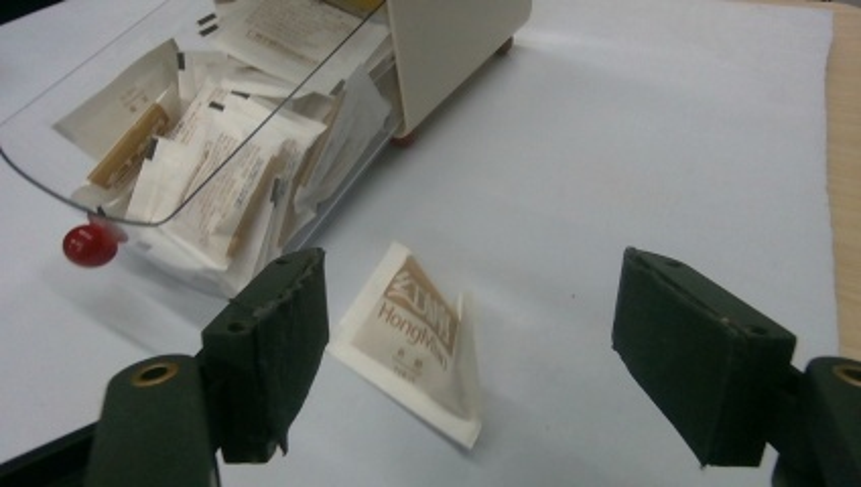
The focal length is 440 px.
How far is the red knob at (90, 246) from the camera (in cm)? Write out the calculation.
Physical size ~ 1.7 cm
Edge pixels: (90, 224), (90, 266)
Size in the image = 266 - 224 = 42 px
Distance = focal length * physical size / size in the image = 440 * 1.7 / 42 = 17.8 cm
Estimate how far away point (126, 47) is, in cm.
20.7
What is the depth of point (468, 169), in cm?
23.2
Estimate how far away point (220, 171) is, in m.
0.171
